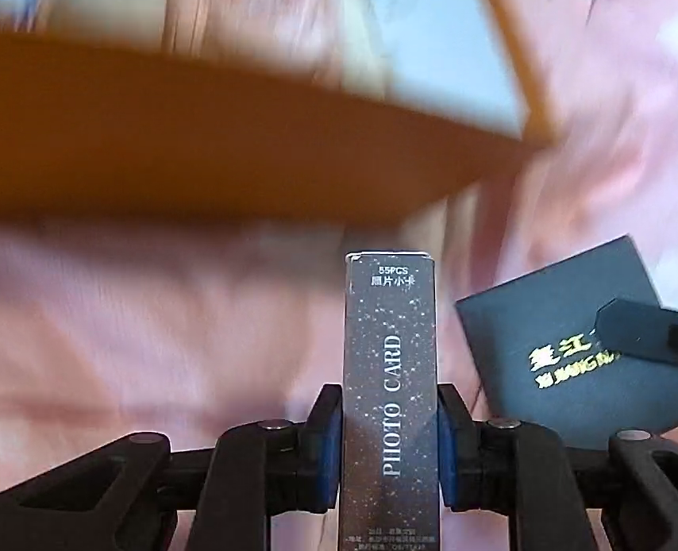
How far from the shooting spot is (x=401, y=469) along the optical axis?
127mm

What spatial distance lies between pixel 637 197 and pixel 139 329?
0.299m

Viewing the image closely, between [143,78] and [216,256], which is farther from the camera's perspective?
[216,256]

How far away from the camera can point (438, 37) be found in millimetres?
306

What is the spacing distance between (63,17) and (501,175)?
0.667 feet

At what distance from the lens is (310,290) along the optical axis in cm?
27.6

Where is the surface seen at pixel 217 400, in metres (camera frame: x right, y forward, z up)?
(-0.047, 0.220, -0.048)

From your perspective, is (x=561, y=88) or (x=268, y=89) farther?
(x=561, y=88)

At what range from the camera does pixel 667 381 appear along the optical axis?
7.09 inches

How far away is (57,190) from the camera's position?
7.00 inches

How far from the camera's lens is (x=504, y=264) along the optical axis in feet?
0.995

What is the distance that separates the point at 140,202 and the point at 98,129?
2.14 inches

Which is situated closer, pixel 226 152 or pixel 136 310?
pixel 226 152

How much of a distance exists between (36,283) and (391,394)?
5.41 inches

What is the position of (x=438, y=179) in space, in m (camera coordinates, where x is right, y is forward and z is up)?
(0.044, 0.257, 0.043)

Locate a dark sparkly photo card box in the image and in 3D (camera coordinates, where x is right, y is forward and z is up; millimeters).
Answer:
(391, 379), at (12, 136, -24)

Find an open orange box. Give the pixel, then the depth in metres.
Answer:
[140,141], 0.165 metres

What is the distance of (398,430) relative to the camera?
0.131 m

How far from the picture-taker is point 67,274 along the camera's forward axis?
0.667 feet
